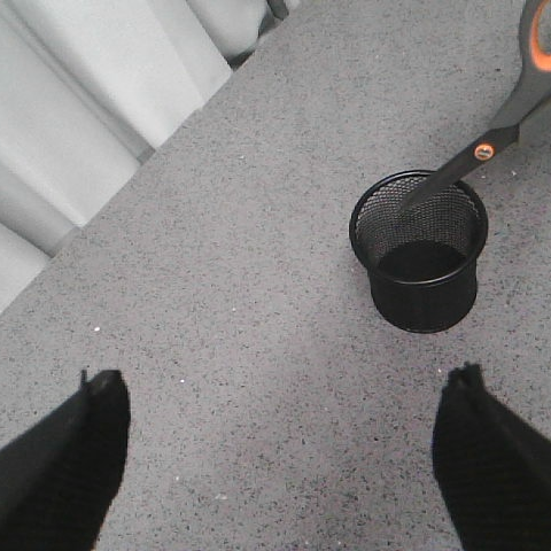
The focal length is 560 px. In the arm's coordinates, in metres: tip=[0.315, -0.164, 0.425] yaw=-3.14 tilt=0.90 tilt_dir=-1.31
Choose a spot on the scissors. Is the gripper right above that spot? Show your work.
Scissors: at (548, 96)
Where the gripper would land: (405, 522)
Gap right in the picture ≈ 0.102 m
Gap up in the picture ≈ 0.189 m
Picture right, in the arm's axes = (cos(yaw), sin(yaw)) = (cos(-3.14), sin(-3.14)) = (-1.000, -0.002)
Picture up, in the arm's axes = (-sin(yaw), cos(yaw)) = (0.002, -1.000)
Move = gap right · picture right + gap up · picture up = 0.102 · (-1.000, -0.002) + 0.189 · (0.002, -1.000) = (-0.102, -0.189) m
New position = tip + move = (0.315, -0.164) + (-0.102, -0.189) = (0.213, -0.353) m
Length of the move = √((-0.102)² + (-0.189)²) = 0.215 m
Lined up (within 0.02 m)? 0.215 ≥ 0.02, so no
